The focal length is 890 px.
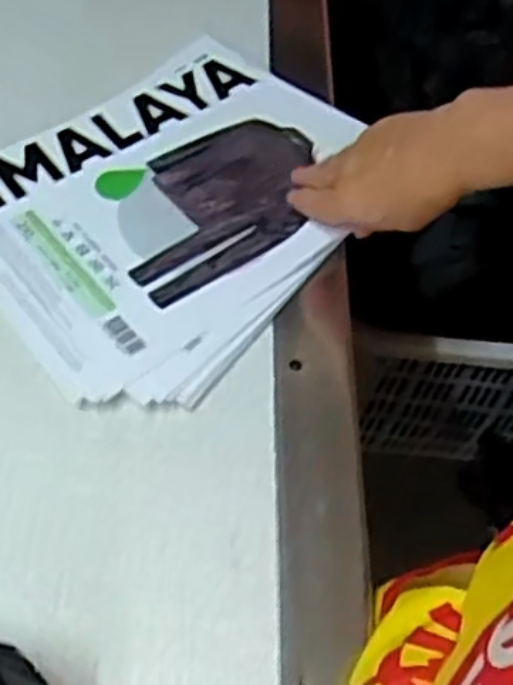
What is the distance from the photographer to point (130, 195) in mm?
629

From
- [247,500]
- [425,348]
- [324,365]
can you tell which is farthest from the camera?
[425,348]

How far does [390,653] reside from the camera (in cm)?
43.2

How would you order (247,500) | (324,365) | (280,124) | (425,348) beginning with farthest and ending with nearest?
1. (425,348)
2. (280,124)
3. (324,365)
4. (247,500)

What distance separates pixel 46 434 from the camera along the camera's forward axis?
514 millimetres

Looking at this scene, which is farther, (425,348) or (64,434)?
(425,348)

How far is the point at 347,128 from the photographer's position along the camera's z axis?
0.68 metres

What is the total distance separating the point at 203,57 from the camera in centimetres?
71.8

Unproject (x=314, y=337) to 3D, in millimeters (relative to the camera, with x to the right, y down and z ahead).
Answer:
(36, -3, 594)

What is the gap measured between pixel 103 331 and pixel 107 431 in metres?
0.07

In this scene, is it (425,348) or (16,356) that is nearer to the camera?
(16,356)

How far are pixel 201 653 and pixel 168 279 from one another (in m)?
0.24

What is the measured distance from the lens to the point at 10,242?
0.59m

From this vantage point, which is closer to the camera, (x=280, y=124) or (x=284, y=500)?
(x=284, y=500)

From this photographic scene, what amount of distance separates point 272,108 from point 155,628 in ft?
1.33

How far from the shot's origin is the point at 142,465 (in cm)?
51.3

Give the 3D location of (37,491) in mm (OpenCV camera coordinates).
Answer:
(-125, 85, 496)

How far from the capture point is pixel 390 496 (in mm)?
1321

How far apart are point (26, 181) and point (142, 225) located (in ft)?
0.30

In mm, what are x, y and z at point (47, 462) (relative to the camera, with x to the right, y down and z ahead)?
(-122, 70, 505)

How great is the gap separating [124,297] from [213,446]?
0.12m

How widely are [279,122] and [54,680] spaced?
43.6 centimetres

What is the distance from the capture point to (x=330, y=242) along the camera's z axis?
2.019ft
